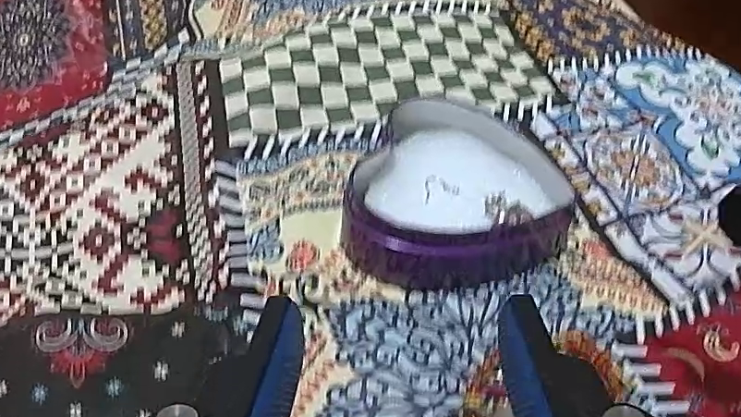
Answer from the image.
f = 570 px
More than 50 millimetres wide: is that true of the purple heart-shaped box seen at (419, 259)?
yes
What distance separates the patterned bedspread seen at (203, 33) from the camera? [mm]
490
